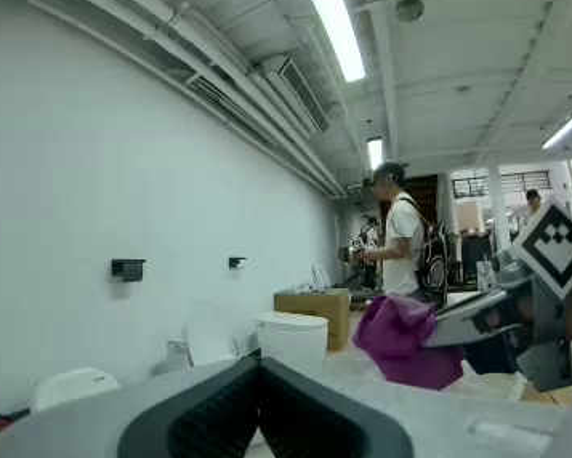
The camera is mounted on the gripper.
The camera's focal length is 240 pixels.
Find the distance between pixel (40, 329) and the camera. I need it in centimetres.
77.1 cm
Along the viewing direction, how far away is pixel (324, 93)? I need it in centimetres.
265.5 cm
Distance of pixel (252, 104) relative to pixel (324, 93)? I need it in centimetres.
94.5 cm
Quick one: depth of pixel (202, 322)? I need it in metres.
1.403 m
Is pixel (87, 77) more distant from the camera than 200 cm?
no
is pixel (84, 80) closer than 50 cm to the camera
no
